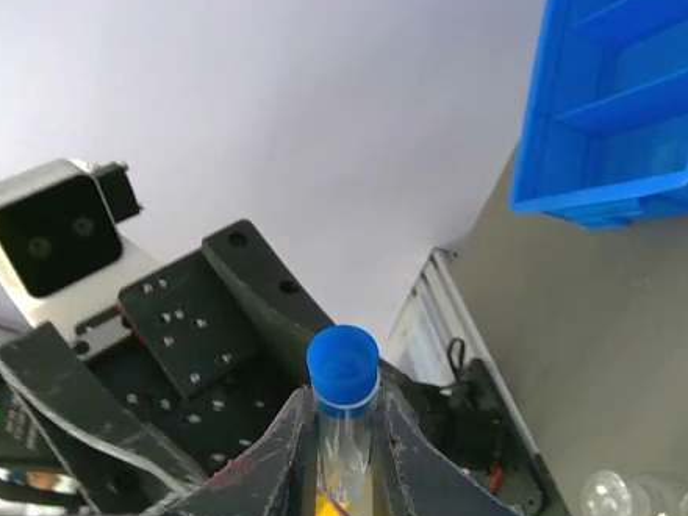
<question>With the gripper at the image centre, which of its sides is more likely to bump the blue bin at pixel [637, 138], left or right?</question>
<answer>right</answer>
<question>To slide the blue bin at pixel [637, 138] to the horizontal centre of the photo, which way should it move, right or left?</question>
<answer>left</answer>
